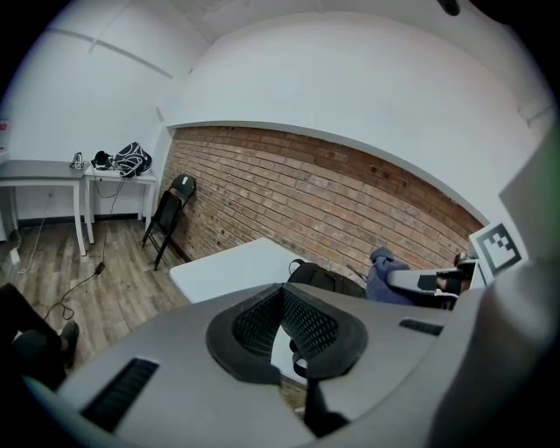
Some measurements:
<question>depth check: the point at (248,164) beyond the point at (234,270)? True or false?</question>
<answer>True</answer>
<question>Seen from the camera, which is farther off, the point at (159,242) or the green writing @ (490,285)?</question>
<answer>The camera can't see the green writing from here.</answer>
<question>At which pixel can you see any counter, and how far away, in inches?</question>
<answer>(228,271), 17.2 in</answer>
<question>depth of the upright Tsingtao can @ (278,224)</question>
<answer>I can't see the upright Tsingtao can here.</answer>
